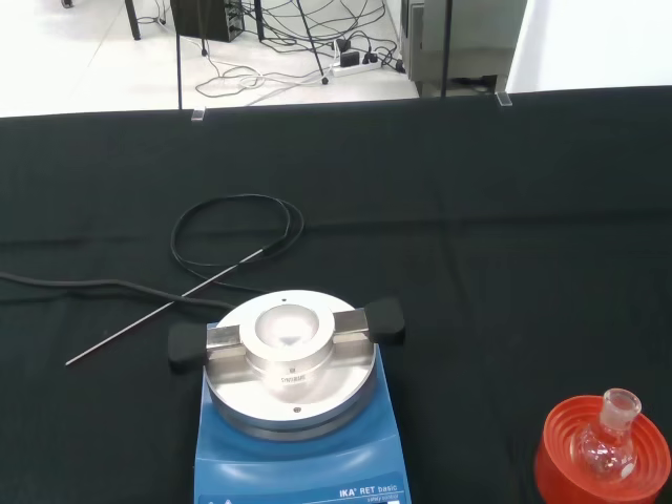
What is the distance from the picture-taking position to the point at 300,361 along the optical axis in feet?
1.624

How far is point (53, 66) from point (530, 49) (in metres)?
2.029

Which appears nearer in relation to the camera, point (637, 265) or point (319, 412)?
point (319, 412)

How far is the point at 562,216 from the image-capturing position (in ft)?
2.669

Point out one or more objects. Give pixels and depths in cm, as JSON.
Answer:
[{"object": "flask", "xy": [606, 442], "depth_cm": 49.2}]

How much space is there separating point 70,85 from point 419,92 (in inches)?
55.87

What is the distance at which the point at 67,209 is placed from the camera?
841mm

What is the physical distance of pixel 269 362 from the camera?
1.626 ft

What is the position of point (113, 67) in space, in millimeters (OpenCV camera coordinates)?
(-966, -797, 2777)

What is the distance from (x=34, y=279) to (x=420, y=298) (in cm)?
43.7

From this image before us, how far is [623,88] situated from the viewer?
1.080m

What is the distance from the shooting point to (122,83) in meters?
2.662

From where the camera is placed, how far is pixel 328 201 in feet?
2.779

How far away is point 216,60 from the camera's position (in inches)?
111.72

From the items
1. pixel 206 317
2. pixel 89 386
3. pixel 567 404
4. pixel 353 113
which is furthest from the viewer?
pixel 353 113

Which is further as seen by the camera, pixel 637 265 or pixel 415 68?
pixel 415 68

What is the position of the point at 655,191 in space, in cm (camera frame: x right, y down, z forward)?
(41.6, -8.1, 85.0)

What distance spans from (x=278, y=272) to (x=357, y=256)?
9.5cm
